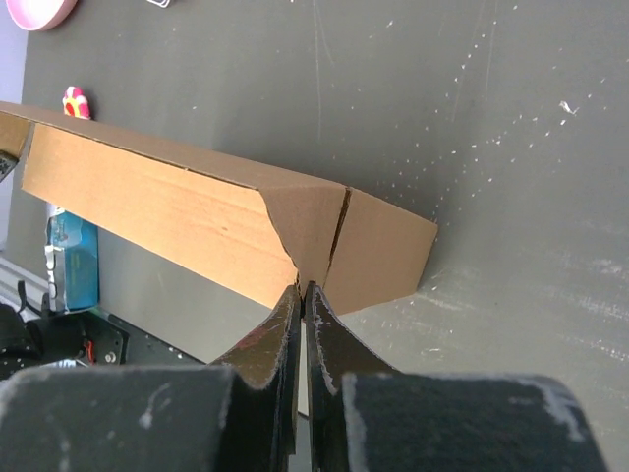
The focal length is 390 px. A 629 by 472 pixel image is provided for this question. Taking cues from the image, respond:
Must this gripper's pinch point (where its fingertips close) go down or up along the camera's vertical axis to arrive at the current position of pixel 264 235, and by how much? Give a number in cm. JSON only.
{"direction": "up", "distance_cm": 2.2}

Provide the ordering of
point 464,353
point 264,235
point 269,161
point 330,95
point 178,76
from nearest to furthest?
point 264,235 → point 464,353 → point 330,95 → point 269,161 → point 178,76

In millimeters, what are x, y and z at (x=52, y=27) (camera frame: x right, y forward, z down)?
(-391, 569, -317)

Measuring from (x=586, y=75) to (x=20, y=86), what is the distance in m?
0.80

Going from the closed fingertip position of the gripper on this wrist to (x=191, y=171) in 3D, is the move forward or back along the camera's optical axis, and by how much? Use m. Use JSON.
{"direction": "forward", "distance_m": 0.041}

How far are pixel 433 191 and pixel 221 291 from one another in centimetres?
25.0

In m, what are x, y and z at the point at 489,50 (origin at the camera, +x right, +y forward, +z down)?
(0.137, 0.297, -0.147)

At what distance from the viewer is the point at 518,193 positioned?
0.29 meters

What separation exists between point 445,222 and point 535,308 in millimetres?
91

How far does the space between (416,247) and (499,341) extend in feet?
0.33

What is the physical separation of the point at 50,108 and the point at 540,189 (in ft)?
2.22

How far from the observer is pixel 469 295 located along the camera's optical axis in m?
0.31

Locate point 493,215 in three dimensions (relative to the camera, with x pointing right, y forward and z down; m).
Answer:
(0.139, 0.297, -0.018)

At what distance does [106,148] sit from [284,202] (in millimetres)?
142

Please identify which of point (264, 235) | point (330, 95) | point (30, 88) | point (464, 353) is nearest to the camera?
point (264, 235)

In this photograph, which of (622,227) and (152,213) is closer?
(152,213)

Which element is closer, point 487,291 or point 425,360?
point 487,291

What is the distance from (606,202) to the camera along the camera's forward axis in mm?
263

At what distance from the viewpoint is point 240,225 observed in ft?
0.57

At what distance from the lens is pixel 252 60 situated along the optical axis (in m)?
0.41

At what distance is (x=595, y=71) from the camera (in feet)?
0.87

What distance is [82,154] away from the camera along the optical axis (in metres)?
0.24

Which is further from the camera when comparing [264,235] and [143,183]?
[143,183]

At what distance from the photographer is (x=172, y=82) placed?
46.3cm

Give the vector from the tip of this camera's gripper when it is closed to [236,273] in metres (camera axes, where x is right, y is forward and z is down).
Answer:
(-0.032, 0.028, -0.004)

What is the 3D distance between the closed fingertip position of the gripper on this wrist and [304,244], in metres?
0.02

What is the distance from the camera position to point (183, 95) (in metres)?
0.46
